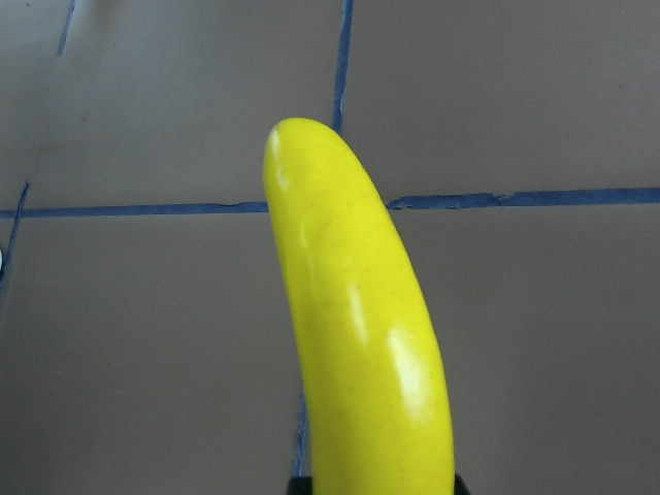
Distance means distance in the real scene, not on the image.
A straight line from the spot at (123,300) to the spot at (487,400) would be 33 centimeters long.
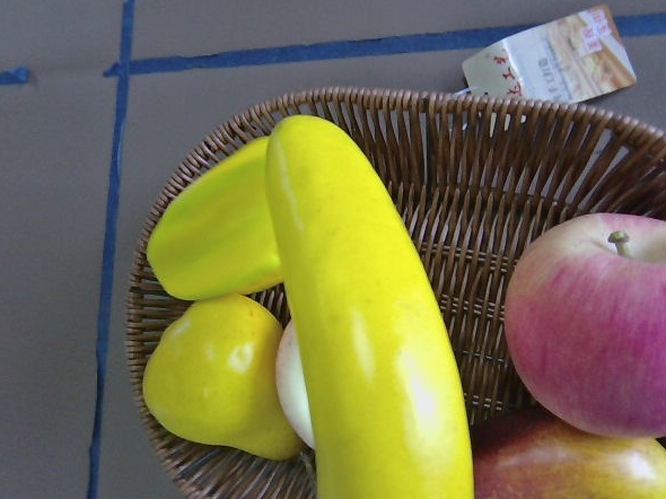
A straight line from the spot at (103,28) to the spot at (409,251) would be 34 centimeters long.
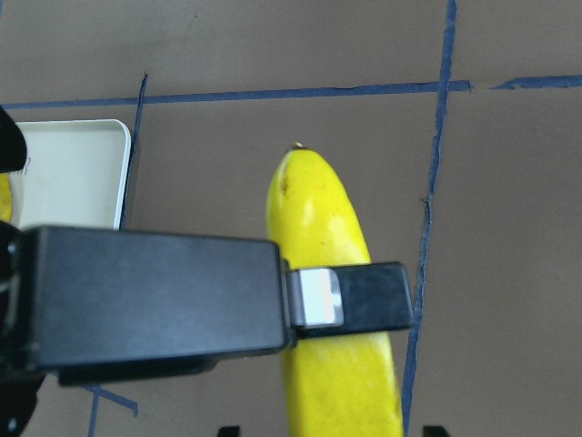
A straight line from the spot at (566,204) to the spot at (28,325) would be 38 centimeters long.
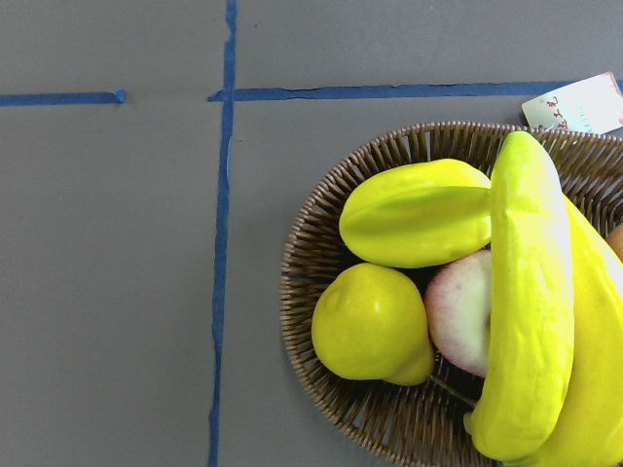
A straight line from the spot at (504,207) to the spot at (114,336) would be 31 centimeters long.
